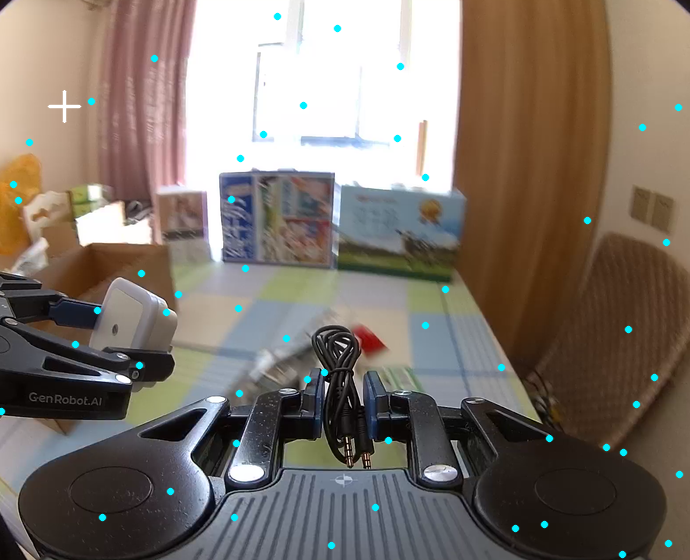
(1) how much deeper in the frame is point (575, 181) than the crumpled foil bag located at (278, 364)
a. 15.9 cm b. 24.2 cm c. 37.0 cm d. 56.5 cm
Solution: c
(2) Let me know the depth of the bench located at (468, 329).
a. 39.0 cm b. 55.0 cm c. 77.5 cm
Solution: b
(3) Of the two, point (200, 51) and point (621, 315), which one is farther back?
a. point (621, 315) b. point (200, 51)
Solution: b
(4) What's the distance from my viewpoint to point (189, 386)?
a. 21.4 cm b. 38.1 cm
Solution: b
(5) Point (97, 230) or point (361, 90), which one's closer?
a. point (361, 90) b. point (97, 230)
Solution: b
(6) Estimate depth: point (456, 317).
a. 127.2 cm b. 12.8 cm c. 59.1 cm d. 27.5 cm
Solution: c
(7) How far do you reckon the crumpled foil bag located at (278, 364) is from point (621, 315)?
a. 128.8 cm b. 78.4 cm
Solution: b
